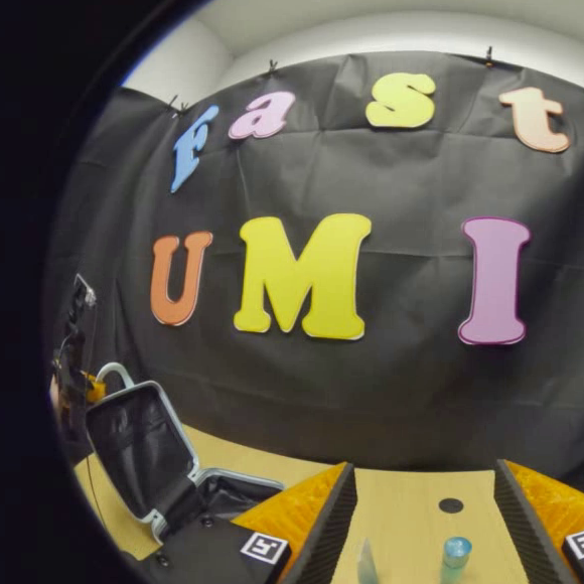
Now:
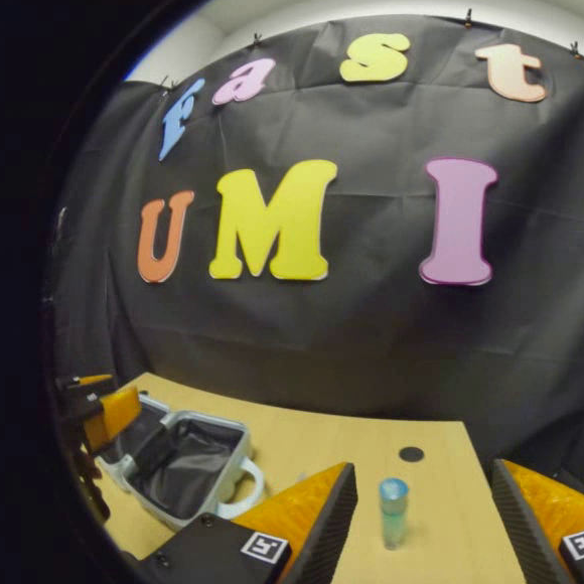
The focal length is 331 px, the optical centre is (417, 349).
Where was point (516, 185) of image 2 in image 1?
[545, 242]
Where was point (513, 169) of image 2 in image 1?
[542, 226]
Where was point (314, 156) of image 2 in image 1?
[346, 209]
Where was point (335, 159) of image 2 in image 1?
[368, 214]
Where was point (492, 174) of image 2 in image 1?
[525, 233]
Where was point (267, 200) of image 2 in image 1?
[296, 254]
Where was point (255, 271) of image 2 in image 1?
[285, 327]
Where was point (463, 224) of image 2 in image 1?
[499, 285]
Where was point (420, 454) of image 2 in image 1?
[459, 505]
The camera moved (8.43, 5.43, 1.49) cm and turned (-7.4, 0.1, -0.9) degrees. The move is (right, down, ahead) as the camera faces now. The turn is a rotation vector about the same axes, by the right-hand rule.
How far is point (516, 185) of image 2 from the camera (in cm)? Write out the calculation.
In image 1: (545, 242)
Lens distortion: too large to triangulate
Estimated depth ≈ 70.5 cm
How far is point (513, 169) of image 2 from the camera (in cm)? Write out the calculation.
In image 1: (542, 226)
Lens distortion: too large to triangulate
Estimated depth ≈ 69.1 cm
